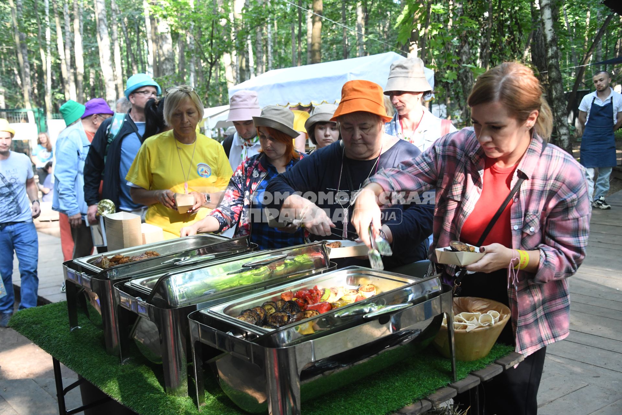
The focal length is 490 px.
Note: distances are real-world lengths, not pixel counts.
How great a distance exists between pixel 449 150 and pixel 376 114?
1.33ft

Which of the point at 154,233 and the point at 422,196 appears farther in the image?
the point at 154,233

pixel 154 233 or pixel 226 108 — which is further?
pixel 226 108

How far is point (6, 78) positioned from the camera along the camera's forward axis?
36.5 m

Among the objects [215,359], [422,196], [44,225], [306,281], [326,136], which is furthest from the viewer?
[44,225]

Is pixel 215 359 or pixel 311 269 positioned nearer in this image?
pixel 215 359

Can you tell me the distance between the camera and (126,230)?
238 centimetres

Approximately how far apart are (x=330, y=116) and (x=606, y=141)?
17.2 ft

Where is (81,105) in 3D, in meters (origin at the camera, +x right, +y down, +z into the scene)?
(-2.51, -1.11, 5.38)

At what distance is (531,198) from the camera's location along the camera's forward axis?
1562mm

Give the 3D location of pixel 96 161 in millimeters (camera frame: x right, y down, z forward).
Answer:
(-1688, -357, 3848)

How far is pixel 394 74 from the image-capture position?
343 centimetres

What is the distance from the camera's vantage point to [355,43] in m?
33.9

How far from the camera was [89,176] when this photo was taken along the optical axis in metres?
3.88

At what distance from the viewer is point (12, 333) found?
4.34 m

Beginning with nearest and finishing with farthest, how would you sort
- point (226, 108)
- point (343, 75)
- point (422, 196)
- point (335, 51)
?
1. point (422, 196)
2. point (343, 75)
3. point (226, 108)
4. point (335, 51)

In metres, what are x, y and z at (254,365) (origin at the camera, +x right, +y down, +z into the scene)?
(-0.14, 0.40, 1.23)

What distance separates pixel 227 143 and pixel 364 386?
3843mm

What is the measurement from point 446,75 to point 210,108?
10.0 meters

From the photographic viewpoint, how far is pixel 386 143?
7.43ft

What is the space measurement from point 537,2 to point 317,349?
10.1m

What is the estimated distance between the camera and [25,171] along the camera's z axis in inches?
178

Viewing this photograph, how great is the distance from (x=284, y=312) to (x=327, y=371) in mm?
231
